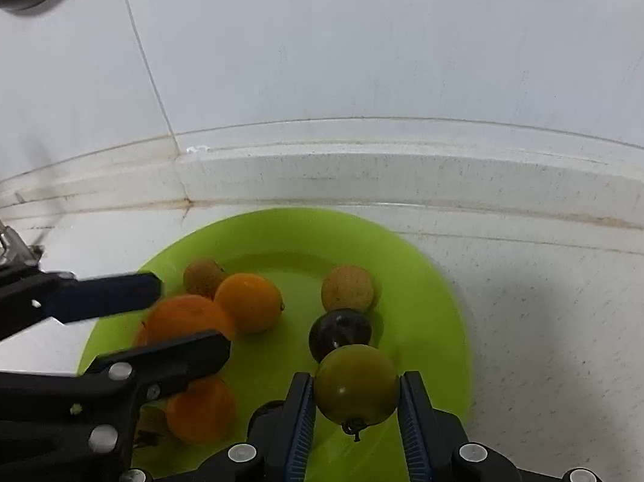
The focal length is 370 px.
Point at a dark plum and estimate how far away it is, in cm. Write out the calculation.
Pixel: (339, 332)
Edge pixels: (309, 342), (368, 320)
Size in the image = √((368 - 309)² + (342 - 320)²) = 63 px
True size ≈ 2.9 cm
Depth = focal length × true size / size in the image = 370 × 2.9 / 63 = 17.0 cm
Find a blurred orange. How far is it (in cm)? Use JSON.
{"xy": [190, 321], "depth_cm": 15.1}
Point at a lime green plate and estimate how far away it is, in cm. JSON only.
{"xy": [430, 290], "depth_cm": 18.7}
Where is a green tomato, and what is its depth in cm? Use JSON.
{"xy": [355, 391], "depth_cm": 10.7}
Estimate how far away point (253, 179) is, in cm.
27.0
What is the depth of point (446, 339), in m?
0.17
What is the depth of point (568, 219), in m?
0.24
